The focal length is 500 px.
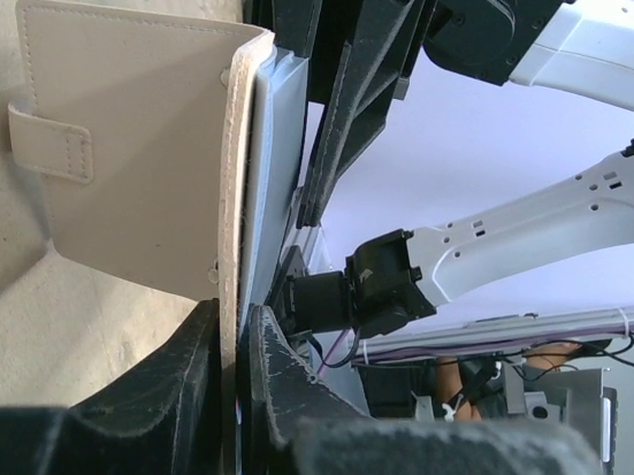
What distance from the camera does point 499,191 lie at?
30.21 inches

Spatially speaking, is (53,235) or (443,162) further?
(443,162)

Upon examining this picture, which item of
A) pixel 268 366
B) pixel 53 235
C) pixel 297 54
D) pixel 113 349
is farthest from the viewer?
pixel 113 349

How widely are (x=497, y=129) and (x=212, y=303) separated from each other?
681 millimetres

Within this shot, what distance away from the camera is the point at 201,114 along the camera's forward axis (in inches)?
5.96

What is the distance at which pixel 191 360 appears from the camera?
9.3 cm

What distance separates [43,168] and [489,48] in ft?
0.75

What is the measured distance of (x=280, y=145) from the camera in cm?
12.9

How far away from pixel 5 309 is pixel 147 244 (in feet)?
0.20

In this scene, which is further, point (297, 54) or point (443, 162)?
point (443, 162)

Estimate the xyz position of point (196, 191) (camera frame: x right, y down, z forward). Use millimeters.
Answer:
(-42, -16, 166)

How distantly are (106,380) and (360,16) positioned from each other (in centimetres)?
19.6

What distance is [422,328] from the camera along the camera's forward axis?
0.86m

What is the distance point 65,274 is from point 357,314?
1.077 feet

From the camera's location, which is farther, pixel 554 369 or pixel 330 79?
pixel 554 369

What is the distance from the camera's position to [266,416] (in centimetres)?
6.8

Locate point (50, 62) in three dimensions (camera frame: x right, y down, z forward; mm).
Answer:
(-89, -59, 156)

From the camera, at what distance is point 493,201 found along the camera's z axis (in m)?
0.78

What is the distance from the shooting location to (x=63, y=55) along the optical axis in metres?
0.15

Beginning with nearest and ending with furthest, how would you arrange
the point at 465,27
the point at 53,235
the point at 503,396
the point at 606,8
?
the point at 53,235
the point at 465,27
the point at 606,8
the point at 503,396

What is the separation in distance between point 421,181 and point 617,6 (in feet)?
1.59

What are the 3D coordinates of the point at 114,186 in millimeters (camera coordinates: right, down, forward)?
(-75, -19, 175)

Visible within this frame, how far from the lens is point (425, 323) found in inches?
34.02
